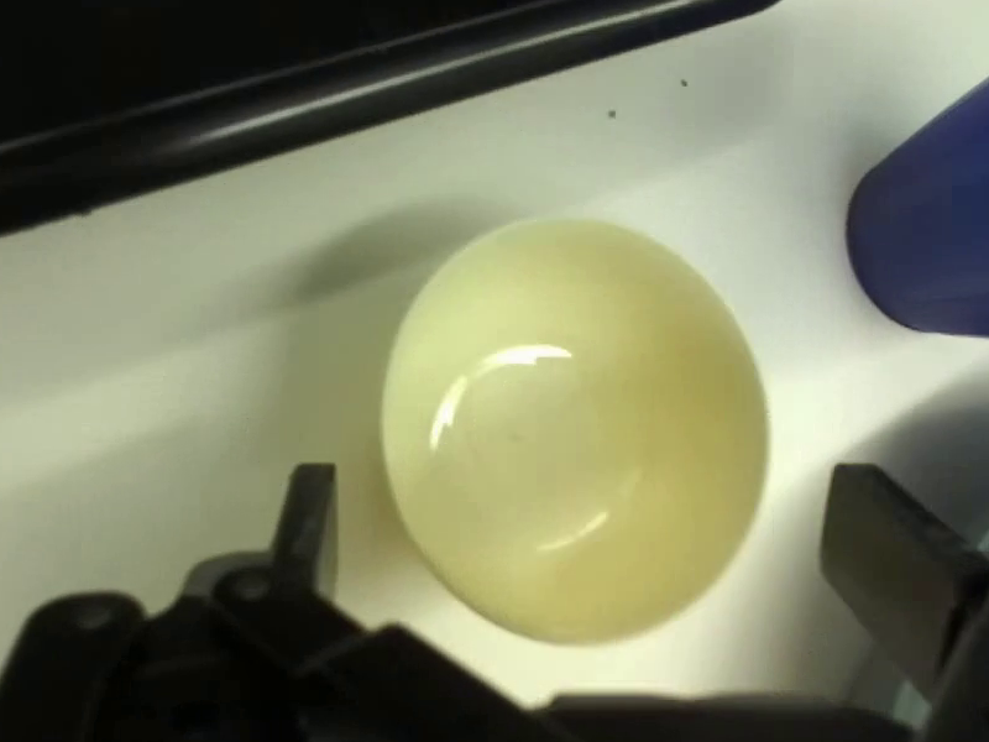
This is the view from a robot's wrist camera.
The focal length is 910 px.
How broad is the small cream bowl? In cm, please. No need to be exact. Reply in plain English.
It measures about 8 cm.
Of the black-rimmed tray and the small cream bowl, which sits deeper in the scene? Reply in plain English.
The small cream bowl is farther.
